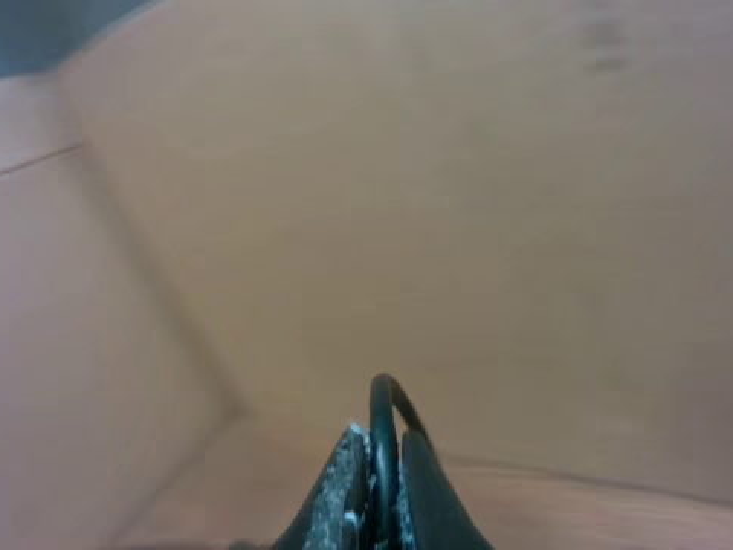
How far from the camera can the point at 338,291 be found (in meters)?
0.722

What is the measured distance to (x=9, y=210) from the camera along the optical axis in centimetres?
85.9

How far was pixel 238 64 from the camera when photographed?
59.5 centimetres

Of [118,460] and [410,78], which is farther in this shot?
[118,460]

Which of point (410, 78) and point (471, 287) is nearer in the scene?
point (410, 78)

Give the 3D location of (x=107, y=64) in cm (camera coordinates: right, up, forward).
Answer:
(-37.4, 30.5, 73.6)

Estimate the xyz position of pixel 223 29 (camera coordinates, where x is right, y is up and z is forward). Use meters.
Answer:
(-0.164, 0.283, 0.578)

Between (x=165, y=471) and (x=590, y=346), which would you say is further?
(x=165, y=471)

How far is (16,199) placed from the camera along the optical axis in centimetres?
86.3

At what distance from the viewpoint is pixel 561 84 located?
407 millimetres

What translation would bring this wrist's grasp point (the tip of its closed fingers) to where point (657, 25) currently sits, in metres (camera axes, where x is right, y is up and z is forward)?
(0.208, 0.218, 0.253)

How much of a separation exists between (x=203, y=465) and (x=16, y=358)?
423 mm

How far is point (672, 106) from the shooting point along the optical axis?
37.0 cm

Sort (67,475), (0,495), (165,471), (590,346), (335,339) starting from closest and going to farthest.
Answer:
(590,346)
(335,339)
(0,495)
(67,475)
(165,471)

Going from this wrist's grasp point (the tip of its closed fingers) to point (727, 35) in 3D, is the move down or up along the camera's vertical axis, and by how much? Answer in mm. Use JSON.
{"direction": "up", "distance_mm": 202}

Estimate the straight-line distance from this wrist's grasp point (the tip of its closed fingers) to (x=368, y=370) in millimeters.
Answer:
700

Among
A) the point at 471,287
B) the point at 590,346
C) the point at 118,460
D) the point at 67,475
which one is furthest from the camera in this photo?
the point at 118,460

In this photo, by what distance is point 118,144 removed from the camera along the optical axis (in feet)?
2.735

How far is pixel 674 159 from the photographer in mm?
389

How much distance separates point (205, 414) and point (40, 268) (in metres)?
0.455

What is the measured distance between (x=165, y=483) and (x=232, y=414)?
0.193 metres

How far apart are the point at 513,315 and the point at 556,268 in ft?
0.287

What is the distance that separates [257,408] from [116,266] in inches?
16.02

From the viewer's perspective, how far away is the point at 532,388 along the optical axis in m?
0.614

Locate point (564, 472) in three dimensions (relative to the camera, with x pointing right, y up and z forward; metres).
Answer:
(0.273, -0.272, 0.665)

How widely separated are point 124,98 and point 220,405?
0.693 meters

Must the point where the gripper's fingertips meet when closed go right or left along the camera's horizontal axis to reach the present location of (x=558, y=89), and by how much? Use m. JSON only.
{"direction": "right", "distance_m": 0.158}
